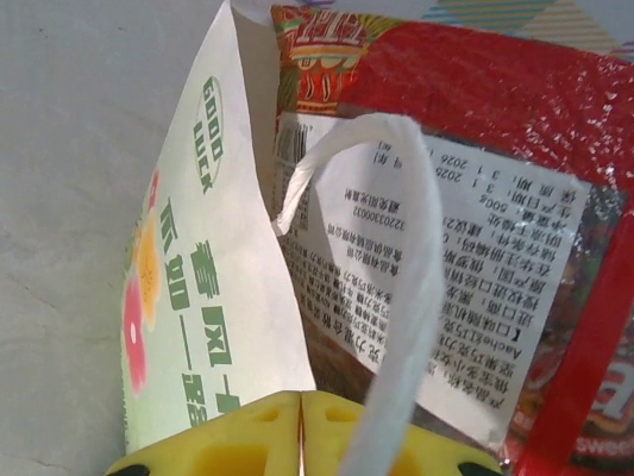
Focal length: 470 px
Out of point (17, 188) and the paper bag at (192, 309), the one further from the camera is point (17, 188).
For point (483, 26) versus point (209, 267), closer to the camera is point (209, 267).
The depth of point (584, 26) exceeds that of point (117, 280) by 143 millimeters.
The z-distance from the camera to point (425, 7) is 515 millimeters.
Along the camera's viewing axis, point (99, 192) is 356 millimeters out.
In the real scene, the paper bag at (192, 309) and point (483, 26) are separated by 490 millimeters, point to point.
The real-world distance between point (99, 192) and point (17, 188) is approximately 56 millimeters.
